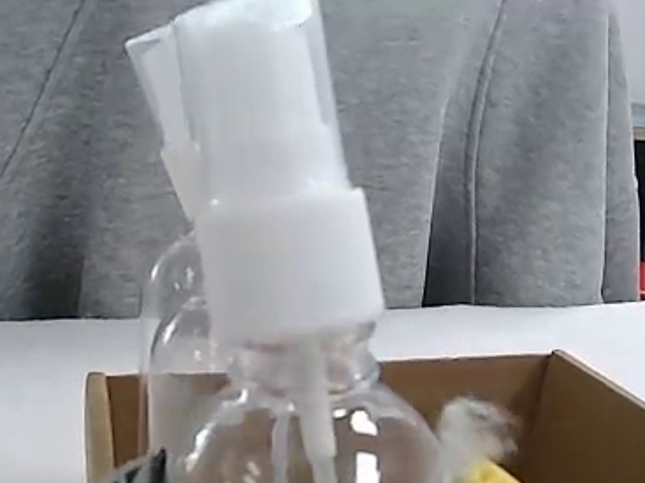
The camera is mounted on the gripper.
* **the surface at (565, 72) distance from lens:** 478 mm
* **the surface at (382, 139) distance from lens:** 438 mm
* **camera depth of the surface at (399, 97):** 436 mm
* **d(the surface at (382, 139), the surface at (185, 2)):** 125 mm
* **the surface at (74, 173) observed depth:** 412 mm
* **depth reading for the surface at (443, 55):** 442 mm
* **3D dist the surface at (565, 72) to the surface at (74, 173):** 281 mm
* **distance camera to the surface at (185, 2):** 388 mm
